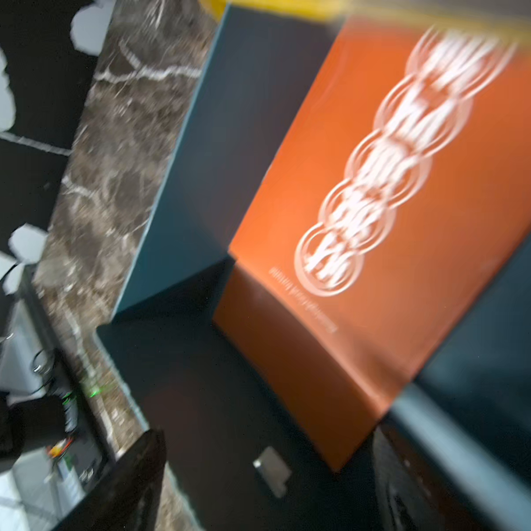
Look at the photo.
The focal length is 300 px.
Is it an upward or downward move in the gripper's image to point at the orange postcard located at column 418, row 207?
Shift up.
Report the distance the orange postcard located at column 418, row 207 lies ahead of the fingertips along the gripper's heading.
Close to 89mm.
Lateral offset, tool tip to the orange postcard located at column 418, row 207?
Just about 79mm to the right.
